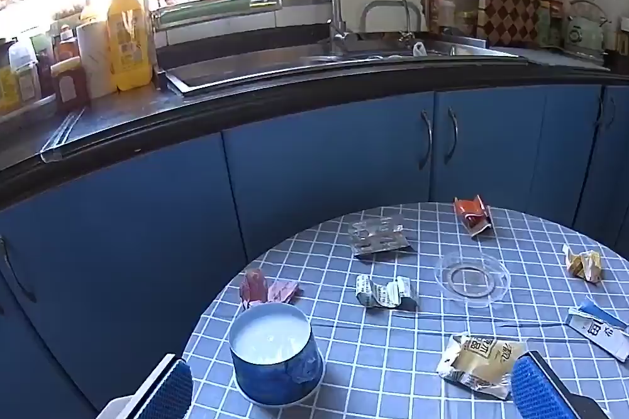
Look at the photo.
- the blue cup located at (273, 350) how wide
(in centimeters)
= 6.8
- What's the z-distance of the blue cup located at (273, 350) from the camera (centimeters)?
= 29.6
